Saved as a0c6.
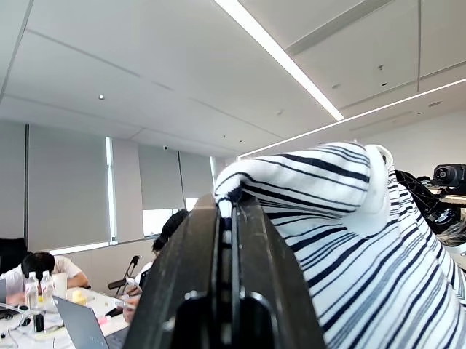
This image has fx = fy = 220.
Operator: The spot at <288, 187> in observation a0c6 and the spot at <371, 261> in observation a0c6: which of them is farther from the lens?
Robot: I'd go with the spot at <371, 261> in observation a0c6.
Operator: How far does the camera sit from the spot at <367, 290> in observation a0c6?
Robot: 11.3cm, roughly.
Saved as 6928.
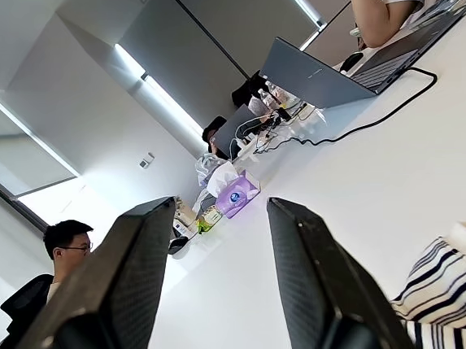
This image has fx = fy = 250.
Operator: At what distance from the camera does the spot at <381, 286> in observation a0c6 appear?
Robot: It's 11.7cm away.
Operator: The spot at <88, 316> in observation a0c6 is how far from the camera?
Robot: Roughly 61.1cm from the viewpoint.
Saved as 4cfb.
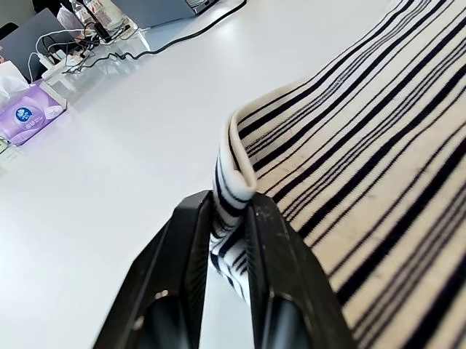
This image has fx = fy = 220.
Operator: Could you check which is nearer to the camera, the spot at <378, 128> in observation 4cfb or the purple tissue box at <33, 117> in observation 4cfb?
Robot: The spot at <378, 128> in observation 4cfb is nearer.
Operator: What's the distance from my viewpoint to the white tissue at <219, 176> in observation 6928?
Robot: The white tissue at <219, 176> in observation 6928 sits about 70.1cm away.
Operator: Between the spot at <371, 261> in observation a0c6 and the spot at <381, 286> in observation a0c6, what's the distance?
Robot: About 1.3cm apart.
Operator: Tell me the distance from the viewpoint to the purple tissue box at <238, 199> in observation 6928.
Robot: It's roughly 65.9cm from the lens.
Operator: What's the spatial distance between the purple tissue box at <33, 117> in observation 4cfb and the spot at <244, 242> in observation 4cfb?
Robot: Estimated: 53.8cm.
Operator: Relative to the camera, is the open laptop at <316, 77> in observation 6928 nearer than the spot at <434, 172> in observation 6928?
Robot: no
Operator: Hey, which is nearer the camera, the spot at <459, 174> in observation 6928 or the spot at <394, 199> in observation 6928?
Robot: The spot at <459, 174> in observation 6928, it seems.
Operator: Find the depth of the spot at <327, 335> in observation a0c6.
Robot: 10.3cm, roughly.
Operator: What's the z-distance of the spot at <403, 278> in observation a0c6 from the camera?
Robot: Roughly 12.3cm from the viewpoint.
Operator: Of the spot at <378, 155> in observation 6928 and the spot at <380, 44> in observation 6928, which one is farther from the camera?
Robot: The spot at <380, 44> in observation 6928, by depth.
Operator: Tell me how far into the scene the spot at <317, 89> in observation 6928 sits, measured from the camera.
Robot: It's roughly 66.2cm from the lens.
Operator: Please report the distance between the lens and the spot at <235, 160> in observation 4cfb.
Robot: That's 9.1cm.
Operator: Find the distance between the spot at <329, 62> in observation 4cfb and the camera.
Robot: Around 17.1cm.
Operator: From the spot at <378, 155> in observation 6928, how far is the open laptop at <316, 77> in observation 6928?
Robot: Looks like 31.4cm.
